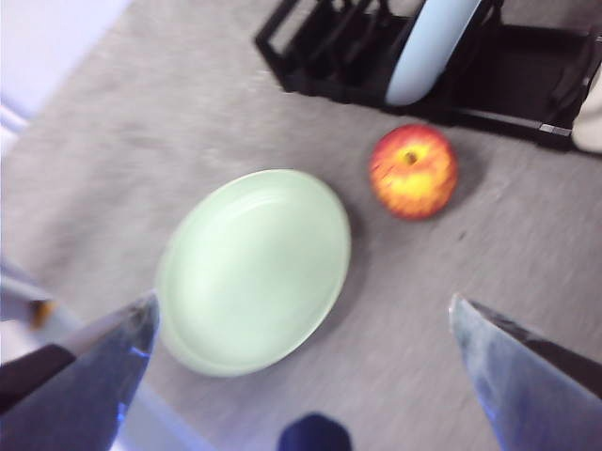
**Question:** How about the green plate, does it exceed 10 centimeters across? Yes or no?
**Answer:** Yes.

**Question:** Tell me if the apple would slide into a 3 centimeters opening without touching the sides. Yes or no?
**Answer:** No.

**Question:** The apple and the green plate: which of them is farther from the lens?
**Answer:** green plate

